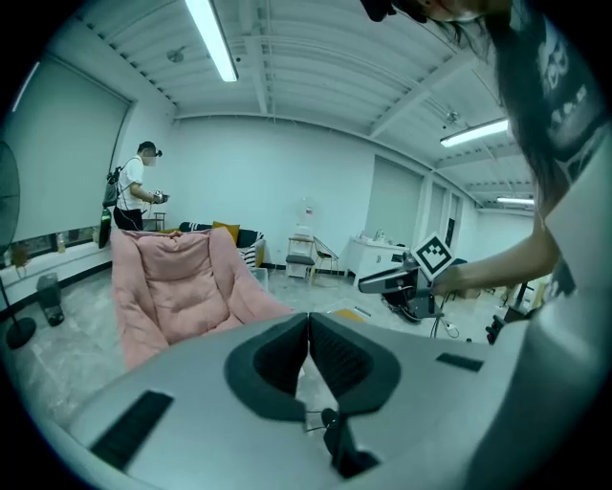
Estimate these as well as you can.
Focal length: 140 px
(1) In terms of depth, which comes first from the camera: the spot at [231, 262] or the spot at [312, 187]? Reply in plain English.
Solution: The spot at [231, 262] is the nearer one.
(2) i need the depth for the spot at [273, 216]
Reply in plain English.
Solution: Approximately 241 centimetres.
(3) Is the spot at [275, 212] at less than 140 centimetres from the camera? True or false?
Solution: false
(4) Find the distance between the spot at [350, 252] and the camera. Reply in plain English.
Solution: Its depth is about 263 centimetres.
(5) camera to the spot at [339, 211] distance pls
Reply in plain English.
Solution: It's about 253 centimetres away.
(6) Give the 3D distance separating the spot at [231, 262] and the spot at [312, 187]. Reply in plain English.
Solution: Around 204 centimetres, point to point.
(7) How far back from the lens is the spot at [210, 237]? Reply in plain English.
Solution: 76 centimetres, roughly.
